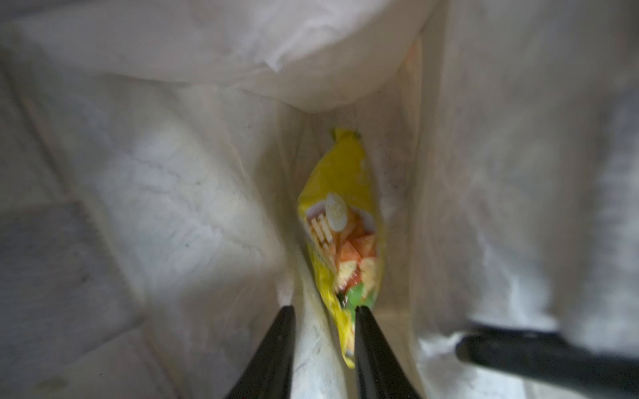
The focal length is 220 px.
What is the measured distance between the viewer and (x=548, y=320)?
49 mm

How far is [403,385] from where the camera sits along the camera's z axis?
0.191ft

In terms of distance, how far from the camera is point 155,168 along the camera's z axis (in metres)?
0.07

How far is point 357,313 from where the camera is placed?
87 millimetres

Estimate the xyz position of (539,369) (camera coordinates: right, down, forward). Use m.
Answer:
(0.046, 0.035, 0.047)

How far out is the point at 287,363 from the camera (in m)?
0.08

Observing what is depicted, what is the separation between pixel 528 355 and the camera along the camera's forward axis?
0.159 ft

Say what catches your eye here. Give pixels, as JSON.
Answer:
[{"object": "yellow snack packet", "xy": [340, 234]}]

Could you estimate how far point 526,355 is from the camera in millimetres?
49

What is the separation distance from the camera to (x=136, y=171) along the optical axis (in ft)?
0.22
